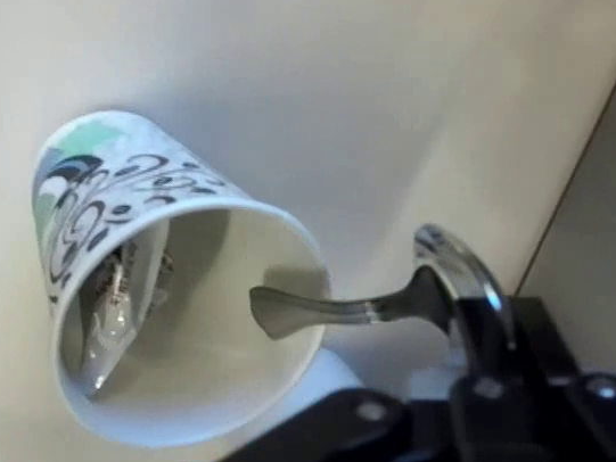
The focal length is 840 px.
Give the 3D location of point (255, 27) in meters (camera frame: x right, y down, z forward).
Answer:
(-0.021, -0.083, 0.346)

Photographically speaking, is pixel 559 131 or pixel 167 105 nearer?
pixel 167 105

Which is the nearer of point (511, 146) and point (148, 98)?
point (148, 98)

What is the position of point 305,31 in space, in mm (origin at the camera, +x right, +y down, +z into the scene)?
(-1, -83, 354)

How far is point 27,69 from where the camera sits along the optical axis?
12.76 inches

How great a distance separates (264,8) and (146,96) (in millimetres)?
60

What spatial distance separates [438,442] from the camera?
0.120 meters

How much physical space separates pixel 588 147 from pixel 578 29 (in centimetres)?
5.9

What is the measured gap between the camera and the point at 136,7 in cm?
32.9

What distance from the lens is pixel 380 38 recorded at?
0.366 m

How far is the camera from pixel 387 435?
11.4 cm

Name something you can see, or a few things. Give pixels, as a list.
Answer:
- clear-wrapped packet (121, 307)
- metal spoon (350, 310)
- cup (146, 184)

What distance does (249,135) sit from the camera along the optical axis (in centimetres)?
36.3

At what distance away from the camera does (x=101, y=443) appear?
1.302ft

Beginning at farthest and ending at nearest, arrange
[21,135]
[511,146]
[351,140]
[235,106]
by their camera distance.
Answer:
1. [511,146]
2. [351,140]
3. [235,106]
4. [21,135]

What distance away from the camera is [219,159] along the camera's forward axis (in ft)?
1.190

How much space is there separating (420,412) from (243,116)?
247 mm

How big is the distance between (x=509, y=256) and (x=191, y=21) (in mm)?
204
